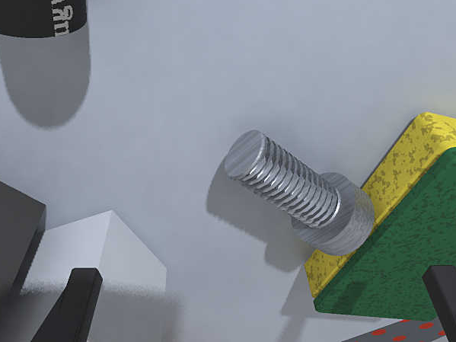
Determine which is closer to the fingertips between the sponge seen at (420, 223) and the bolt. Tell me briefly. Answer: closer: the bolt
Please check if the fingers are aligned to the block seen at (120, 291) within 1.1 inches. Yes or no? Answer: No
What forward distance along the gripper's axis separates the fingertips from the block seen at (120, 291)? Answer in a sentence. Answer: The block seen at (120, 291) is 0.4 inches ahead.
